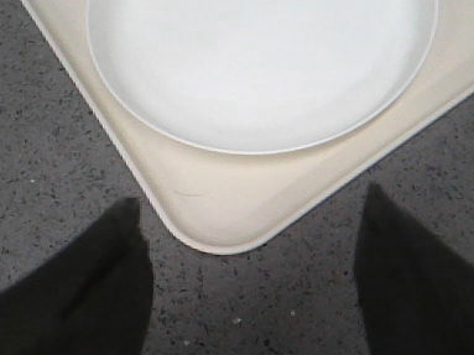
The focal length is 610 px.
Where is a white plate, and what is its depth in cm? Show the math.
Position in the image: (264, 5)
Edges: (88, 11), (436, 11)
Apparent size = 436 − 88 = 348 px
Actual size ≈ 18.4 cm
Depth = focal length × actual size / apparent size = 610 × 18.4 / 348 = 32.3 cm
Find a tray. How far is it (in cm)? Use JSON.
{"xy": [223, 203], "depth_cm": 28.7}
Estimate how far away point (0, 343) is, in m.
0.070
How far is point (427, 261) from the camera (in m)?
0.092
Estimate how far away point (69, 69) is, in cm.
31.8
